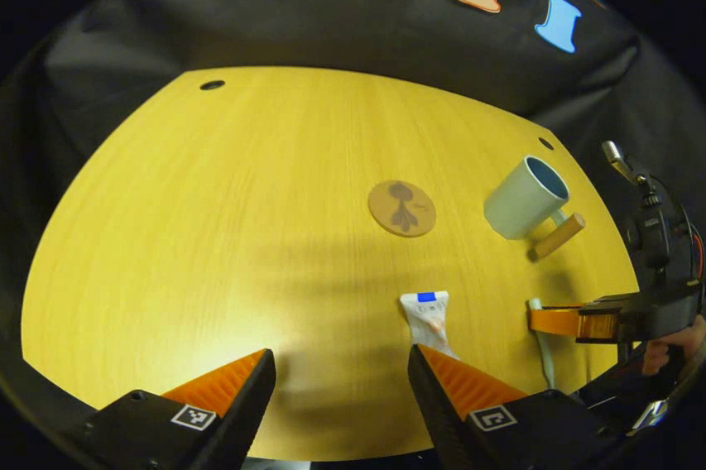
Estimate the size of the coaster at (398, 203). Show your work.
True size ≈ 8.7 cm
Edges: (370, 192), (433, 224)
Apparent size = √((433 − 370)² + (224 − 192)²) = 71 px
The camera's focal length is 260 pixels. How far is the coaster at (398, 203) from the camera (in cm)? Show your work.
Depth = focal length × true size / apparent size = 260 × 8.7 / 71 = 31.9 cm
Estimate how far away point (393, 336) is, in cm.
22.8
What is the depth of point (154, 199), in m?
0.253
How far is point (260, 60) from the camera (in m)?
0.447
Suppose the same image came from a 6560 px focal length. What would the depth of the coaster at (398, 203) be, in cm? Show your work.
Depth = focal length × true size / apparent size = 6560 × 8.7 / 71 = 803.8 cm
